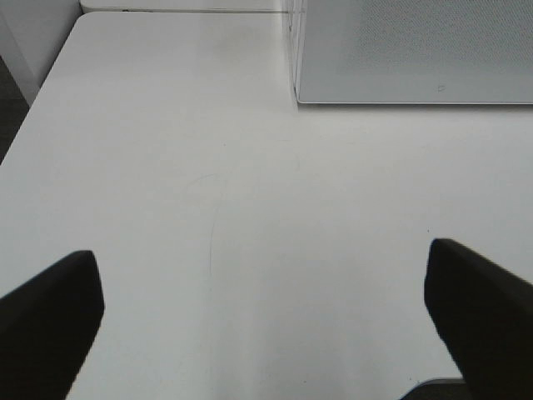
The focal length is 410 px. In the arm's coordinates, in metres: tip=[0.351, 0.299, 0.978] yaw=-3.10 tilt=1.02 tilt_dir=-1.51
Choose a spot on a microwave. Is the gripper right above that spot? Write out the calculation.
Microwave: pixel (419, 52)
Where the gripper would land: below the picture
Gap right in the picture ≈ 0.181 m
Gap up in the picture ≈ 0.368 m
Picture right, in the arm's axes = (cos(yaw), sin(yaw)) = (cos(-3.10), sin(-3.10)) = (-0.999, -0.042)
Picture up, in the arm's axes = (-sin(yaw), cos(yaw)) = (0.042, -0.999)
Move = gap right × picture right + gap up × picture up = 0.181 × (-0.999, -0.042) + 0.368 × (0.042, -0.999) = (-0.165, -0.375) m
New position = tip + move = (0.351, 0.299) + (-0.165, -0.375) = (0.186, -0.076) m
Distance to move = √((-0.165)² + (-0.375)²) = 0.410 m
Lined up (within 0.02 m)? 0.410 ≥ 0.02, so no
